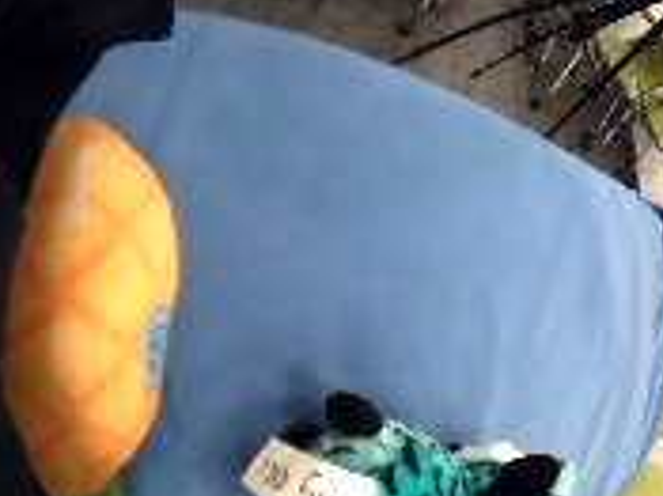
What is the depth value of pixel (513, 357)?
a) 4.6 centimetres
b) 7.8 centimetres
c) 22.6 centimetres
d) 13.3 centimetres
d) 13.3 centimetres
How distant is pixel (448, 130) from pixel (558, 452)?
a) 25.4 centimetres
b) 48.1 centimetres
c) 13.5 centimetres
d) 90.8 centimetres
a) 25.4 centimetres
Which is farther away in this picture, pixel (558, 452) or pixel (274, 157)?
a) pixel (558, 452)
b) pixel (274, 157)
a) pixel (558, 452)
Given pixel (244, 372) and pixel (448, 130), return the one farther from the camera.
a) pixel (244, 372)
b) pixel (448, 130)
b) pixel (448, 130)
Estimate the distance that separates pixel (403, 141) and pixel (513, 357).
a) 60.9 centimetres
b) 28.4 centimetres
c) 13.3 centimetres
c) 13.3 centimetres
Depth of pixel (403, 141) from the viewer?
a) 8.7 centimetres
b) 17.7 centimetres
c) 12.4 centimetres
c) 12.4 centimetres
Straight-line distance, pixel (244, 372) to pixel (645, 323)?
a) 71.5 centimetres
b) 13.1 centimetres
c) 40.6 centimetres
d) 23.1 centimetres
c) 40.6 centimetres
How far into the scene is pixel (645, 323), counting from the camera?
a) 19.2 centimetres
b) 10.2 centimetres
a) 19.2 centimetres
